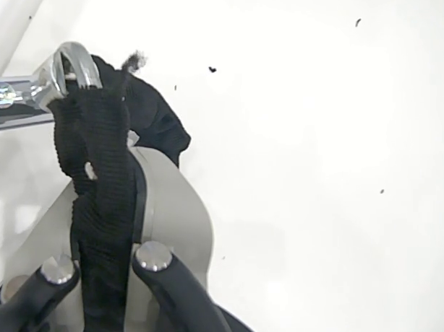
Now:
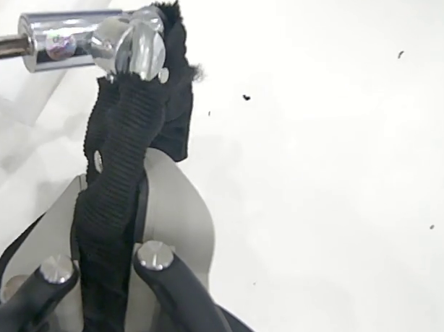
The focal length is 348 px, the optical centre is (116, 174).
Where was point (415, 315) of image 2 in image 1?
[365, 271]
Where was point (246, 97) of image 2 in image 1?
[212, 69]
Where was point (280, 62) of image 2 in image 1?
[243, 30]
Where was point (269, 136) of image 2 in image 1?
[234, 108]
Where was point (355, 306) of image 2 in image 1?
[313, 267]
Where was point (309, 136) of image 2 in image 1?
[272, 107]
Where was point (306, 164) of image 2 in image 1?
[269, 135]
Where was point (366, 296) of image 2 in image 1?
[323, 258]
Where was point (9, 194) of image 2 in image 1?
out of view
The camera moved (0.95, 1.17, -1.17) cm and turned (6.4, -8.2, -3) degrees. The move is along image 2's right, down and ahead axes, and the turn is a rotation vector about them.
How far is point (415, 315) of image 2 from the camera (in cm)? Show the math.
Same point in image 1: (365, 271)
Lens distortion: too large to triangulate
Depth ≈ 22.0 cm
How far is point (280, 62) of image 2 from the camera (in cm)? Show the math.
Same point in image 1: (243, 30)
Lens distortion: small
With the camera's turn undone = (243, 30) rotated by (-6.4, 8.2, 3) degrees = (303, 74)
Disparity in x = 303 − 280 = 23 px
Pixels from centre = 303 − 116 = 187 px
Depth = (focal length × move right − pixels from centre × move ahead) / disparity = (348 × 0.95 − 187 × (-1.17)) / 23 = (330.6 − (-218.79)) / 23 = 549.39 / 23 = 23.9 cm
